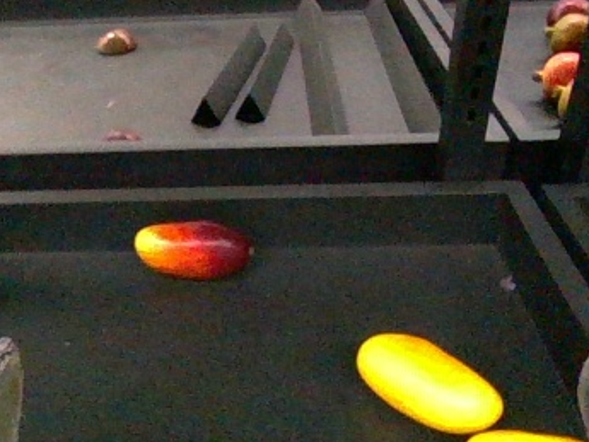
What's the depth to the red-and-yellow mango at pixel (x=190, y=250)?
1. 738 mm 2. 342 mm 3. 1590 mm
1. 738 mm
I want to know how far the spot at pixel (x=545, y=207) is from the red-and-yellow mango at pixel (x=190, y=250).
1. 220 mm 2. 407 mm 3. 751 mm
2. 407 mm
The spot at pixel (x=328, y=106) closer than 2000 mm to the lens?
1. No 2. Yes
2. Yes
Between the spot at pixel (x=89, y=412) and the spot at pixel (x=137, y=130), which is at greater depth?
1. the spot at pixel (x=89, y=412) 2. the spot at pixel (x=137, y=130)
2. the spot at pixel (x=137, y=130)
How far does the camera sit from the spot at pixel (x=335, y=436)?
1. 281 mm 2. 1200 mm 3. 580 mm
3. 580 mm
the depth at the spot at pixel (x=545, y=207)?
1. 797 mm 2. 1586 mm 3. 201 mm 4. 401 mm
1. 797 mm
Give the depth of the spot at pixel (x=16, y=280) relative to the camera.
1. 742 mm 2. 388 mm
1. 742 mm
